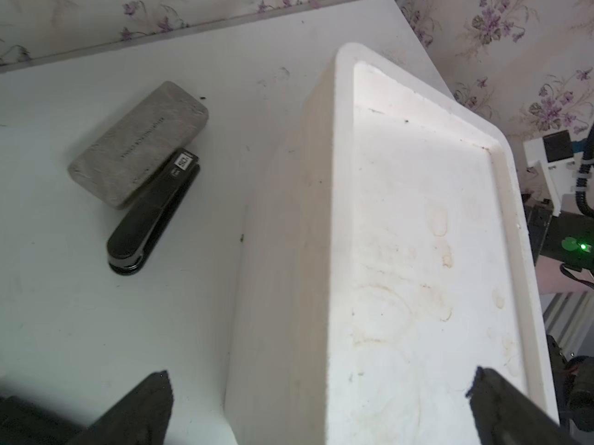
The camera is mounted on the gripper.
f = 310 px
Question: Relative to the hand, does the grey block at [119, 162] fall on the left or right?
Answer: left

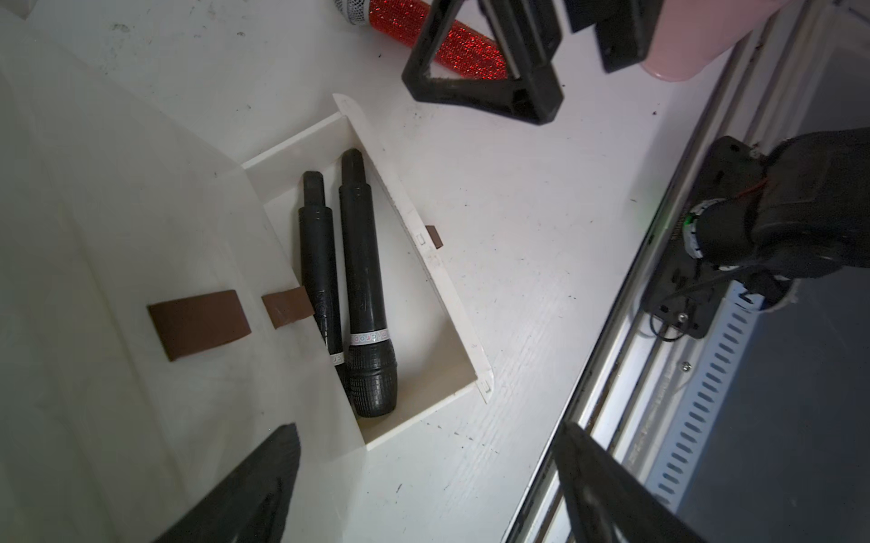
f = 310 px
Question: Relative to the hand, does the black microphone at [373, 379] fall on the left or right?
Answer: left

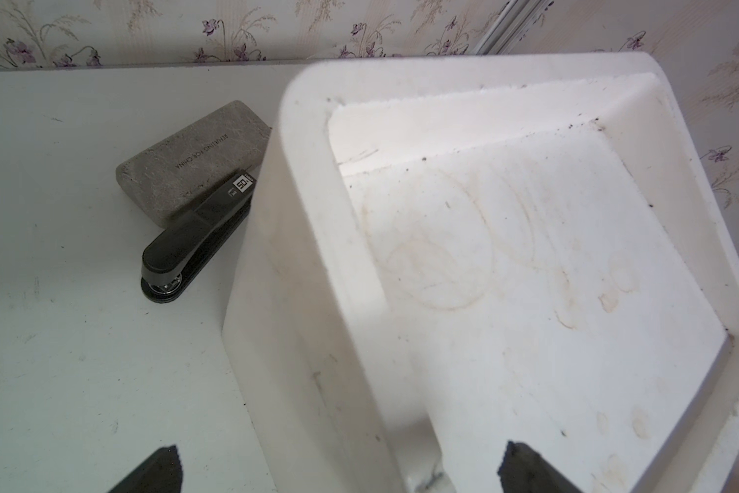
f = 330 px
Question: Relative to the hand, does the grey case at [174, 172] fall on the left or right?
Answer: left

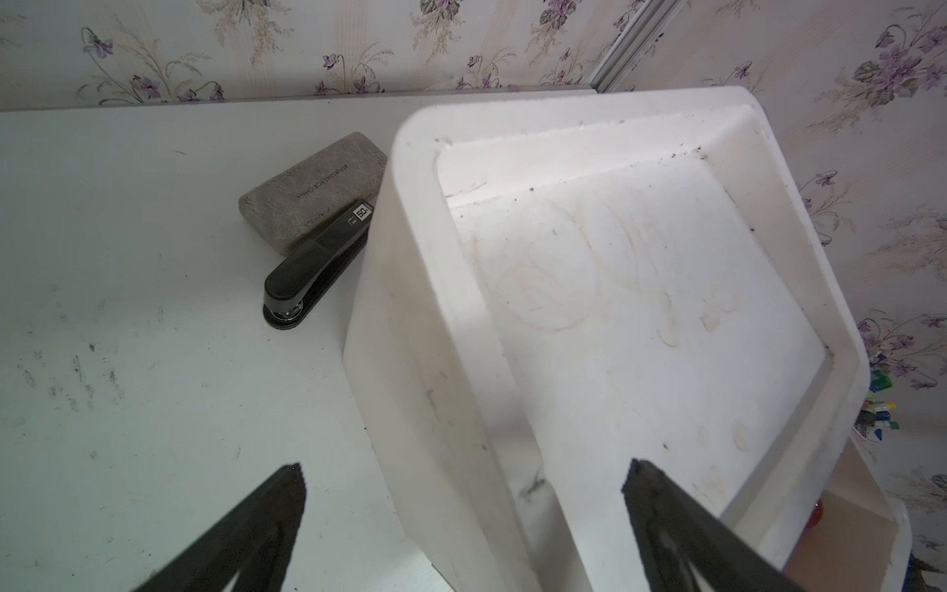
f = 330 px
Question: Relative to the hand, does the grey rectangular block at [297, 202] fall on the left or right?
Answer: left

